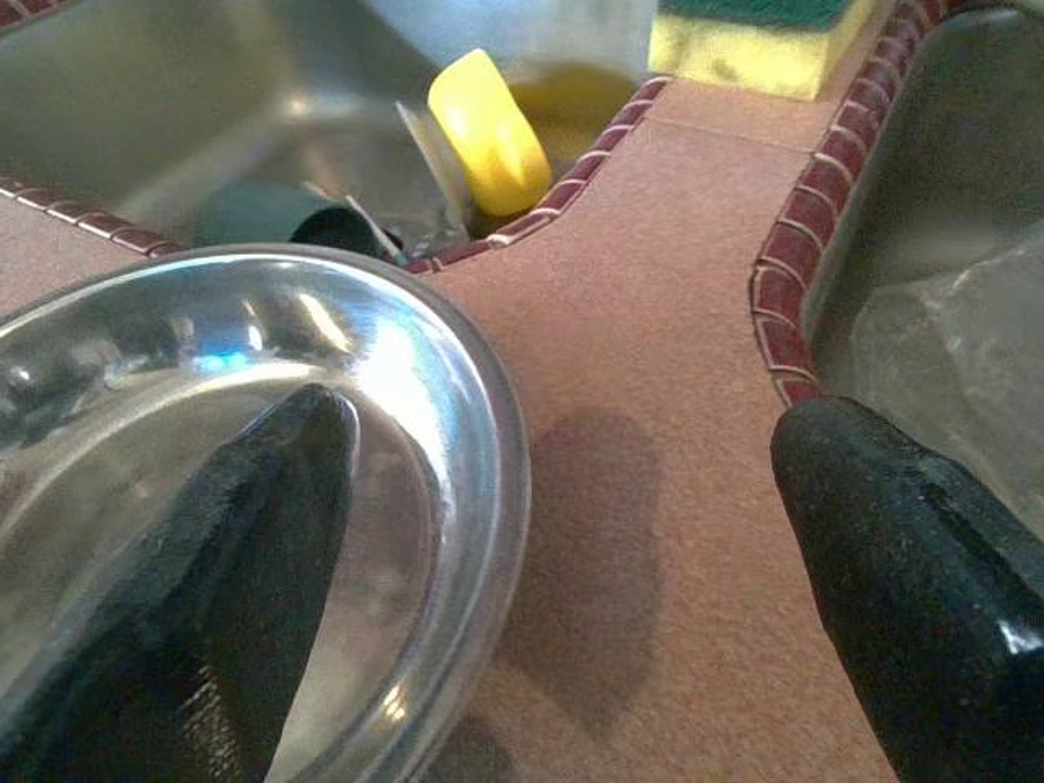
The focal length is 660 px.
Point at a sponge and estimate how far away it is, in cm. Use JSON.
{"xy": [759, 44], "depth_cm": 24.0}
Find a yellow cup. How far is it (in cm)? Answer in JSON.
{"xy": [485, 131], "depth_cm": 40.0}
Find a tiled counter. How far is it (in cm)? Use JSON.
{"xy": [651, 328], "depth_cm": 17.6}
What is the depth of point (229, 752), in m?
0.062
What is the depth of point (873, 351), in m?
0.298
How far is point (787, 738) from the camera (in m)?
0.112
